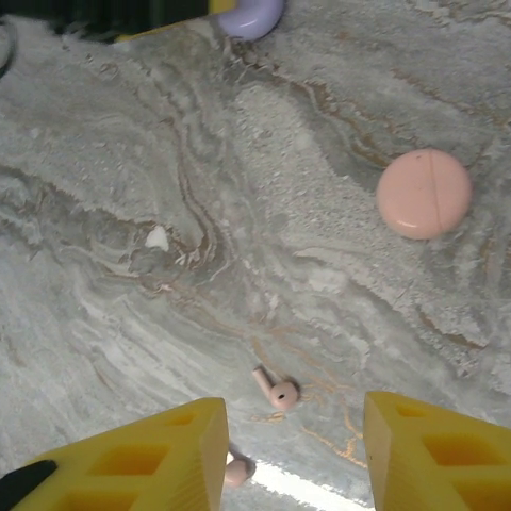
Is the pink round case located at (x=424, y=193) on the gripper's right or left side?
right

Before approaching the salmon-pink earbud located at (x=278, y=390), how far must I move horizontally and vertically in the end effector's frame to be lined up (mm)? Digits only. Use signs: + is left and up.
8, -108

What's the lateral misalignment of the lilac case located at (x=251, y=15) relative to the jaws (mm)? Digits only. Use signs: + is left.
26

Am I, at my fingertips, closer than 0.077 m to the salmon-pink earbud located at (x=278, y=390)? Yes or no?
No

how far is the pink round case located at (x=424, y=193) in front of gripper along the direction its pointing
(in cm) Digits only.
14.2

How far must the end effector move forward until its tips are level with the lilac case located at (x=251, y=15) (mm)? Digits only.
252

